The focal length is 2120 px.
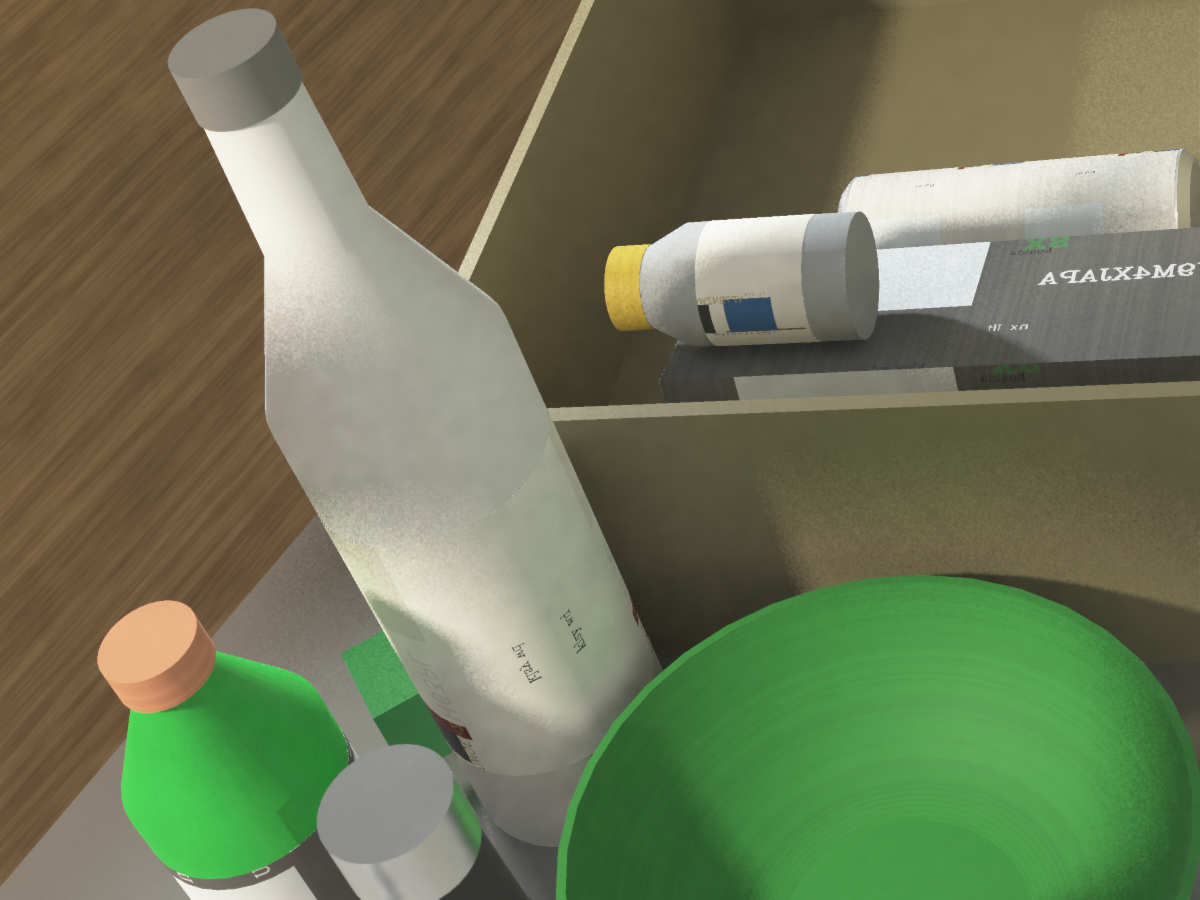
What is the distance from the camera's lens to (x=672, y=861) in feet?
2.18

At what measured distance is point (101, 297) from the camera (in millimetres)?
1023

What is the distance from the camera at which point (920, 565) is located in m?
0.69

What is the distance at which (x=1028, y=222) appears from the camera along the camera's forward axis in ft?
2.60

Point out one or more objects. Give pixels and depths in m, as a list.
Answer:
- block (392, 695): 0.738 m

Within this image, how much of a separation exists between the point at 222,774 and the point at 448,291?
150 millimetres

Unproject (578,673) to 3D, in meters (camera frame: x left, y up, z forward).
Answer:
(0.007, -0.070, 0.662)

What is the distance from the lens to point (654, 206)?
36.15 inches

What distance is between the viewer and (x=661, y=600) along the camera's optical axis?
734mm

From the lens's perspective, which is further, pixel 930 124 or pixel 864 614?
pixel 930 124

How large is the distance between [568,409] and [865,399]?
0.10 meters

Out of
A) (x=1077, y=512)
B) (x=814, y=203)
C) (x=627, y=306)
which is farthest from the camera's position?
(x=814, y=203)

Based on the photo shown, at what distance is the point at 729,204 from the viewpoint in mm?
936

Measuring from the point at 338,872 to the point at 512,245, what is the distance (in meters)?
0.26

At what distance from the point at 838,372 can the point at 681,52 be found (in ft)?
0.95

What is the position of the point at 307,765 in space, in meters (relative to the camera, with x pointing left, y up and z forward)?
(0.084, -0.090, 0.607)

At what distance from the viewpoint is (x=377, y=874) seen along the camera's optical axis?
42.7 centimetres

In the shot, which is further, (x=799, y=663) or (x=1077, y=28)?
(x=1077, y=28)
